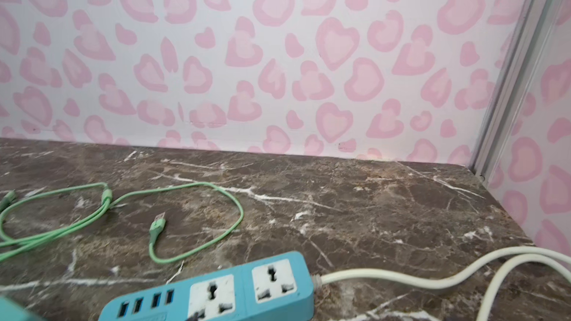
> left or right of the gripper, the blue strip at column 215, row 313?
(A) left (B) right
(A)
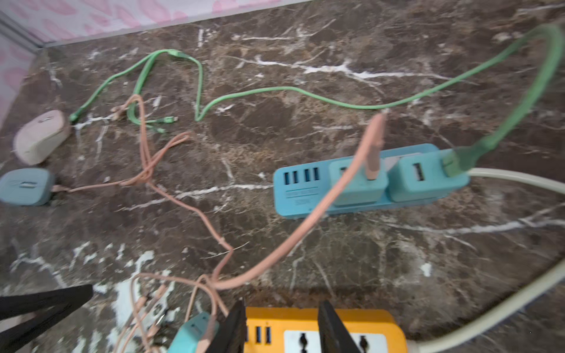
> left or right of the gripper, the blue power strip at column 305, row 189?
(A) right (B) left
(A)
